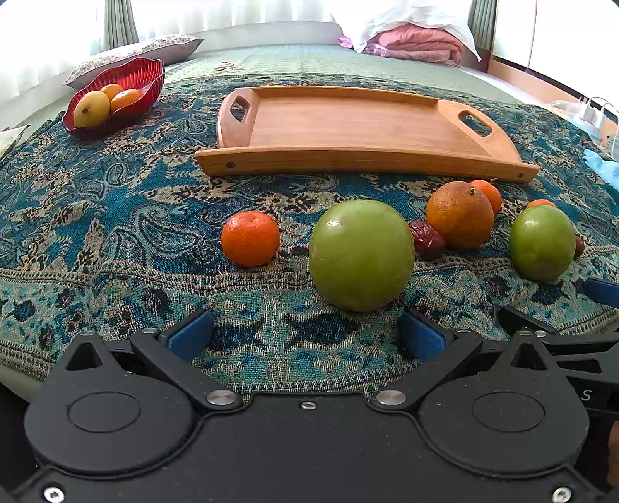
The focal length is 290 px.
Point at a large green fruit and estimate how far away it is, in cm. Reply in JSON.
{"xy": [362, 247], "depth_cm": 13.1}
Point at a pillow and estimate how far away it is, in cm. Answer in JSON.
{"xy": [170, 49], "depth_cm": 99.5}
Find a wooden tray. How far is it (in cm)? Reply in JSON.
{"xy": [291, 128], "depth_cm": 32.3}
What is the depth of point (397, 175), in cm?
26.4
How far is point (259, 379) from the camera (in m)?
0.123
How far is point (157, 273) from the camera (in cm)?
16.4
